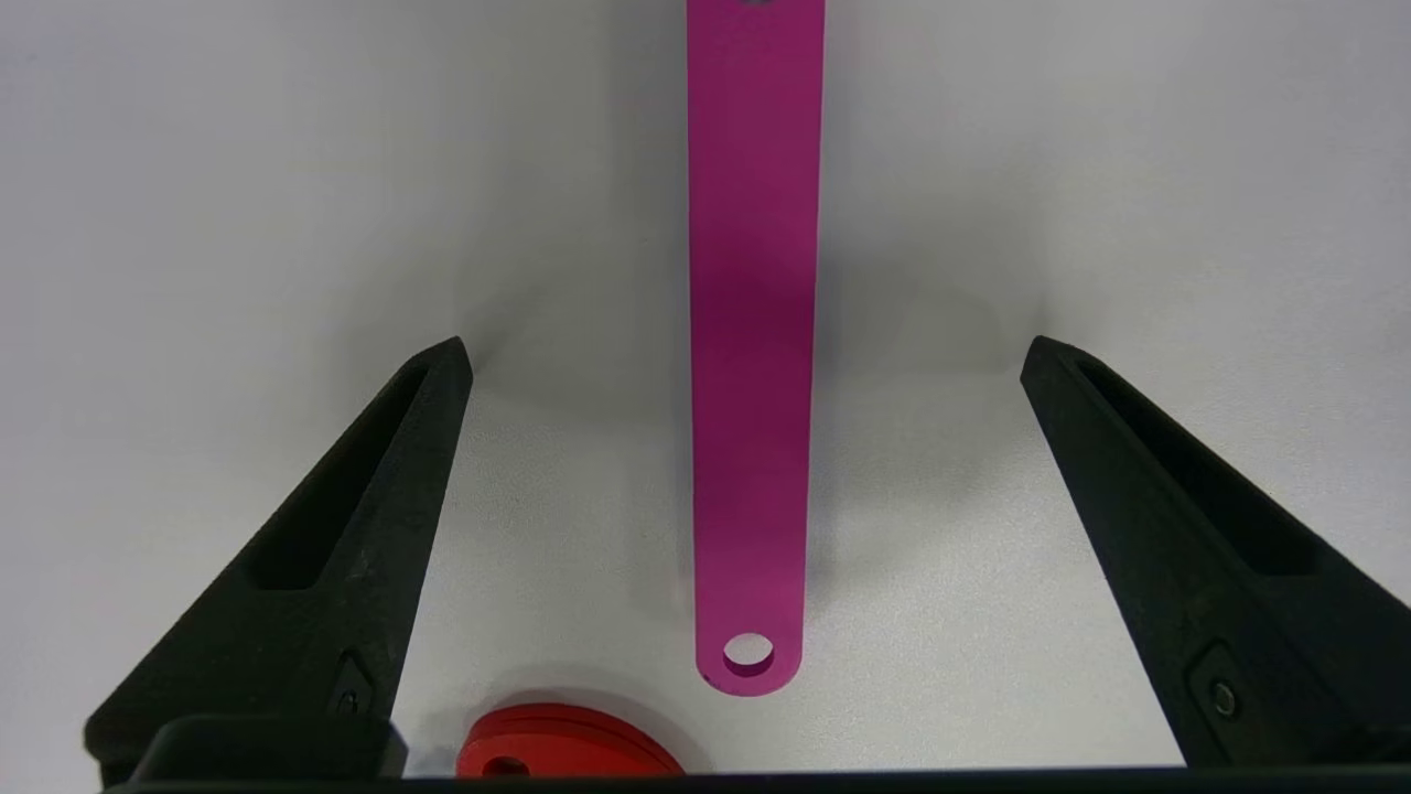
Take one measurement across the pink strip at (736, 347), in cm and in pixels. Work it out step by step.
Physical span: about 1.8 cm
Edge pixels: (691, 347), (811, 347)
Span in pixels = 811 - 691 = 120 px
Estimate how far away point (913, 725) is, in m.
0.151
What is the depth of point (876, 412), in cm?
13.2
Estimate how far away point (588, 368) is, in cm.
12.9
